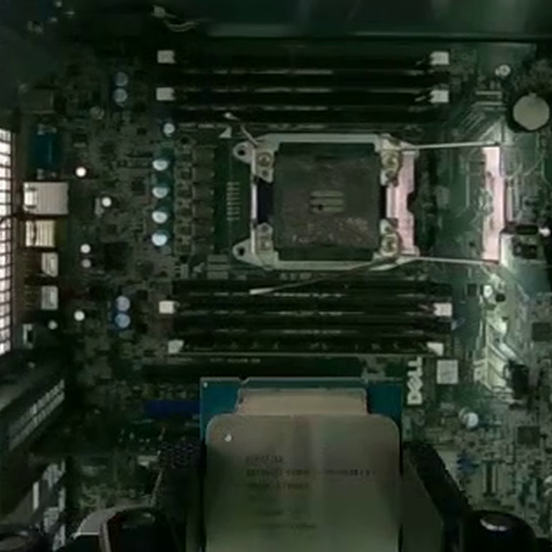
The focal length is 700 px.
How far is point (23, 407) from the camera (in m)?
0.311
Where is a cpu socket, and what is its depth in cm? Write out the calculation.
Pixel: (330, 193)
Endpoints: (251, 202), (407, 202)
Size in pixels = 407 - 251 = 156 px
Physical size ≈ 8.5 cm
Distance from the camera = focal length * physical size / size in pixels = 700 * 8.5 / 156 = 38.1 cm
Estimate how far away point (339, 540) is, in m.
0.150
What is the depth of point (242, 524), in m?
0.150
